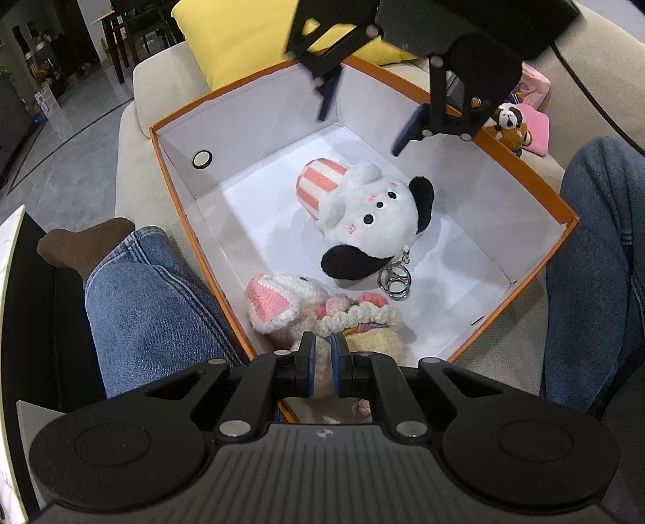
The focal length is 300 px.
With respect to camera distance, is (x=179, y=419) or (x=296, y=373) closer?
(x=179, y=419)

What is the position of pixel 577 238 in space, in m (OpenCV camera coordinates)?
(0.252, -0.033, 0.217)

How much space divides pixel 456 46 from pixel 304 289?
0.188 m

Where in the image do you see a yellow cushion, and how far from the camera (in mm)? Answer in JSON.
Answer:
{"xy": [242, 40], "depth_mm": 375}

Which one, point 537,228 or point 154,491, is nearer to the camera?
point 154,491

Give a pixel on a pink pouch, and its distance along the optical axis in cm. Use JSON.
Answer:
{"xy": [538, 129], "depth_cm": 32.7}

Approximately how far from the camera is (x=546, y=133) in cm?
32.6

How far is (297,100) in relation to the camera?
0.966 ft

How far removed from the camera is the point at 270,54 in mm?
388

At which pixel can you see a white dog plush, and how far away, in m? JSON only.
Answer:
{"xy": [363, 210], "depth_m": 0.229}

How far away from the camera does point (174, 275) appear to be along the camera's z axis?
0.806ft

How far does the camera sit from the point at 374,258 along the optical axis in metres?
0.240

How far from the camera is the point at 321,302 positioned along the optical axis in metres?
0.197

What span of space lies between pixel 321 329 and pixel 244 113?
0.236 meters

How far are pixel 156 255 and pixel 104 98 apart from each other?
225.3cm

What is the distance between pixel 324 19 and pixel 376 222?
15.7 cm

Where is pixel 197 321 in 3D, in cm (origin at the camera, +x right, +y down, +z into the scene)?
(-9.2, 3.6, 20.0)

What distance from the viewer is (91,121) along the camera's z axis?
1297 mm

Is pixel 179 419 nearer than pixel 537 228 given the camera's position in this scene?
Yes

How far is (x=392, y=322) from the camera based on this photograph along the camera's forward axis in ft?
0.634

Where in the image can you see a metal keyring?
(393, 280)
